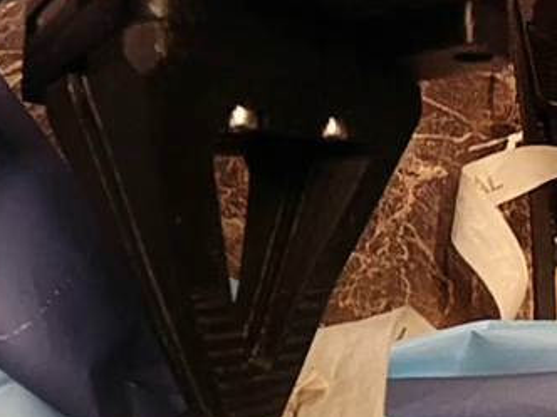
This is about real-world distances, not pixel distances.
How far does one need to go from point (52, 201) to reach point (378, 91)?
0.082 meters

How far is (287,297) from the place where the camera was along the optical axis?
0.112 meters

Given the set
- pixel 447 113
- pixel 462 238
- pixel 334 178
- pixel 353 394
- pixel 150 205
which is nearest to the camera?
pixel 150 205

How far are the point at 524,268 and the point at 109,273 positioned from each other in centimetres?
16.3

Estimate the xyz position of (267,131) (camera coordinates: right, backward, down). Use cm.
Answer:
(-0.2, -9.5, -1.3)

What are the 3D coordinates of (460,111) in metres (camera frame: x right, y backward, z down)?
(0.113, -0.344, -0.061)

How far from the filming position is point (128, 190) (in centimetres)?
9.7

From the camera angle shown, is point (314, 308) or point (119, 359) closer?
point (314, 308)

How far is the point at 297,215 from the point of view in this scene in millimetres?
114

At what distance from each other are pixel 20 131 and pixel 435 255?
18.9cm

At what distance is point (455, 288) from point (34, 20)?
198 millimetres

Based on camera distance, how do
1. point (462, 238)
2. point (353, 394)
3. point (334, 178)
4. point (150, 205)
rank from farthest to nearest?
point (462, 238)
point (353, 394)
point (334, 178)
point (150, 205)

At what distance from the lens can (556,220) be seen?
27.4 centimetres

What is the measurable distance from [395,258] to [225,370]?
0.166m

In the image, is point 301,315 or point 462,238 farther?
point 462,238

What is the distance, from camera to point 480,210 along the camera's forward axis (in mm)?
239

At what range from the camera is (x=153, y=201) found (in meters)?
0.092

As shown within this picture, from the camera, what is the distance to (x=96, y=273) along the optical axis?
0.140 metres

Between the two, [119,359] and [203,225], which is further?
[119,359]

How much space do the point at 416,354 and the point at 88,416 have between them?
8.7cm

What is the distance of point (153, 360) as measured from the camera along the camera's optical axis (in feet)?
0.487

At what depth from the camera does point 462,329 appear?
151 mm

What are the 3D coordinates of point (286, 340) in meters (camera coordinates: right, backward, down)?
(0.002, -0.112, 0.026)
